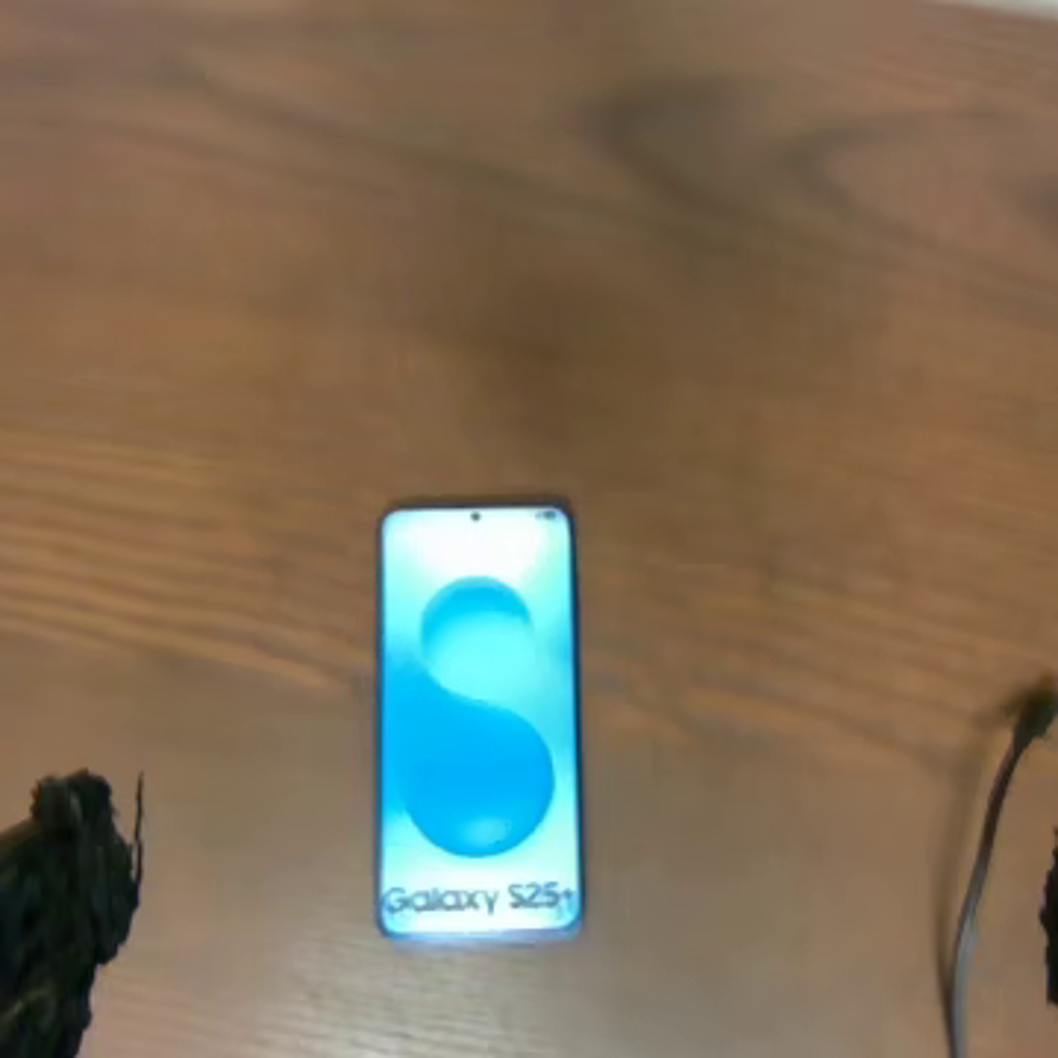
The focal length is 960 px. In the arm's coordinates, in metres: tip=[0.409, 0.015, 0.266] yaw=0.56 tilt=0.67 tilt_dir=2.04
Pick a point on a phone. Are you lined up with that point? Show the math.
Phone: pixel (480, 680)
Where the gripper would land if lowered vertically: (533, 771)
Error right in the picture ≈ -0.021 m
Error up in the picture ≈ 0.033 m
Picture right, in the arm's axes = (cos(yaw), sin(yaw)) = (cos(0.56), sin(0.56)) = (0.847, 0.531)
Picture up, in the arm's axes = (-sin(yaw), cos(yaw)) = (-0.531, 0.847)
Move = error right × picture right + error up × picture up = -0.021 × (0.847, 0.531) + 0.033 × (-0.531, 0.847) = (-0.035, 0.017) m
Goal = tip + move = (0.409, 0.015) + (-0.035, 0.017) = (0.374, 0.032) m
Distance to move = √((-0.035)² + 0.017²) = 0.039 m
Lined up (within 0.02 m)? 0.039 ≥ 0.02, so no
